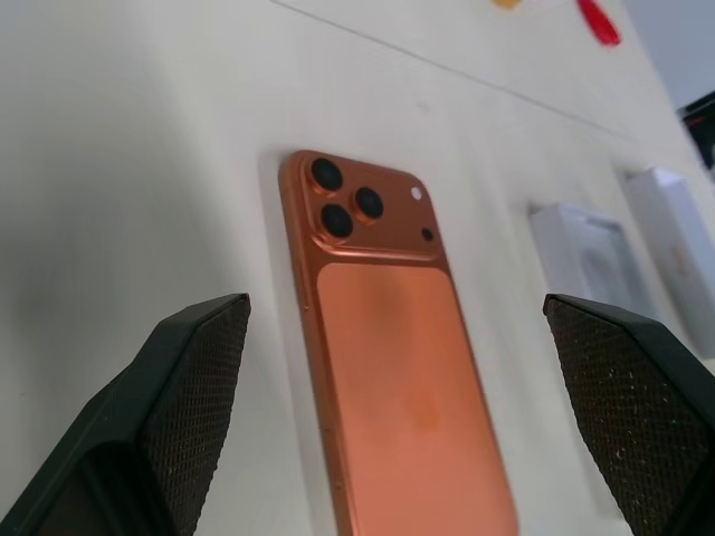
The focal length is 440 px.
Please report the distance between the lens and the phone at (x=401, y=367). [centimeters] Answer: about 16 centimeters
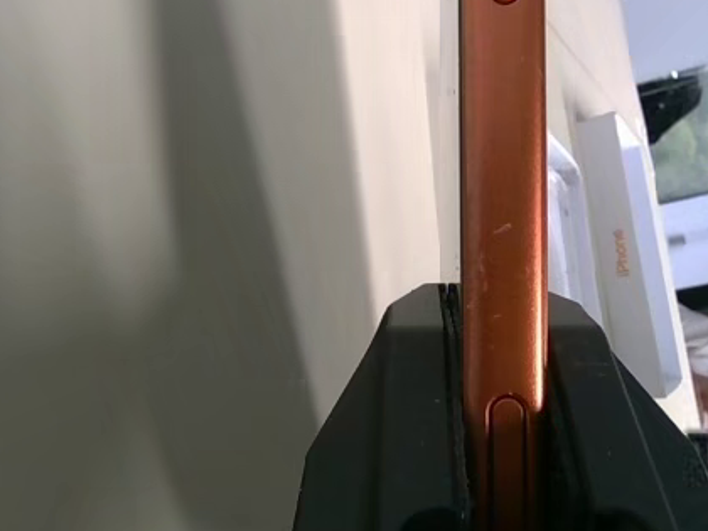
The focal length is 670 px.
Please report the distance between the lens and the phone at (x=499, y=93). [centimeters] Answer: about 7 centimeters
